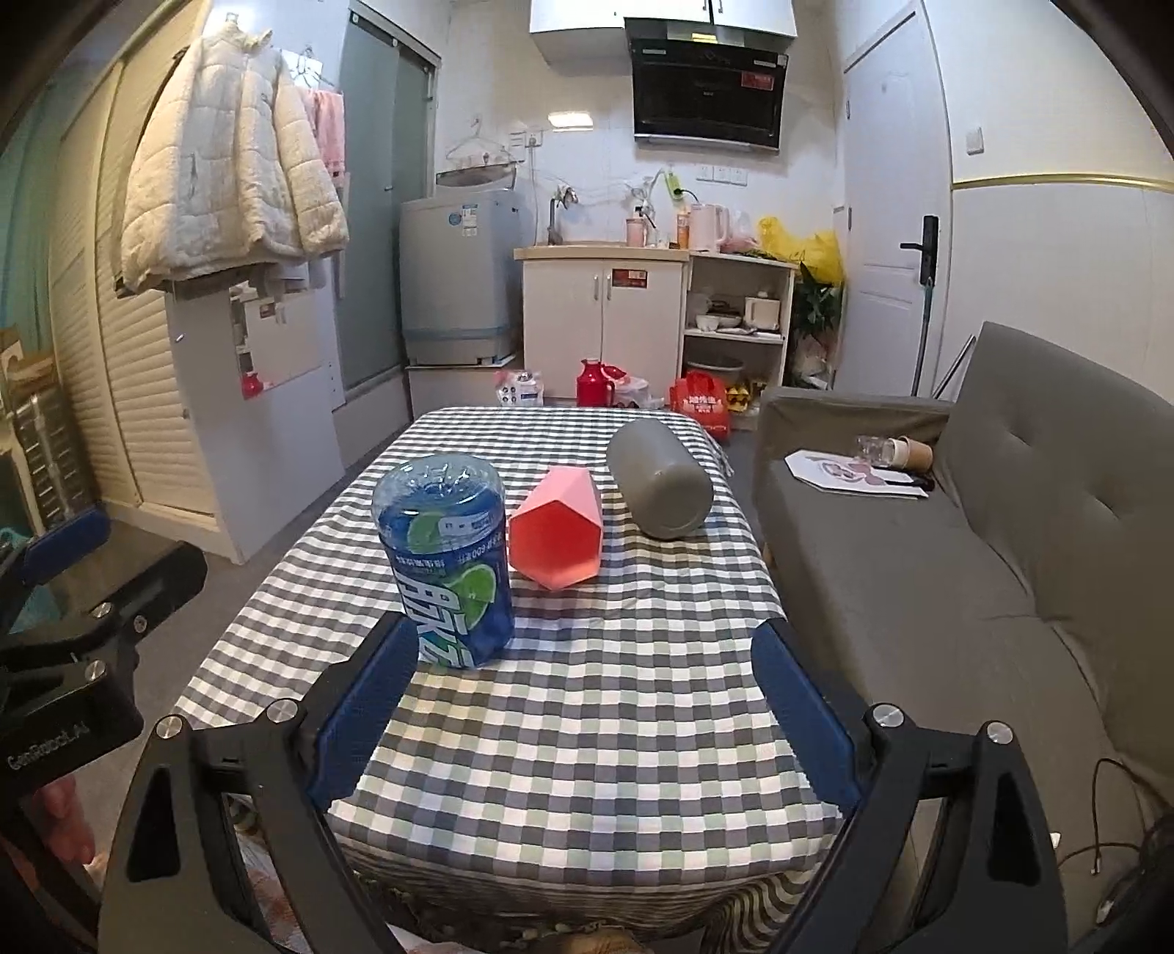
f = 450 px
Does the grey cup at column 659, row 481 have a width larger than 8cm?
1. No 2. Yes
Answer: 1.
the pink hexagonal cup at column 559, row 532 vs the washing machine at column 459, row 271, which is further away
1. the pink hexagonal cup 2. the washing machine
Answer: 2.
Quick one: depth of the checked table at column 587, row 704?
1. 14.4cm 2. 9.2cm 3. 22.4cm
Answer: 3.
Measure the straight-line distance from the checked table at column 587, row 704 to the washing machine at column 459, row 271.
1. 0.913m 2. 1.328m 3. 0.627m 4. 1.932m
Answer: 4.
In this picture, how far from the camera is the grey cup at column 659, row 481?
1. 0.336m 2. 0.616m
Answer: 1.
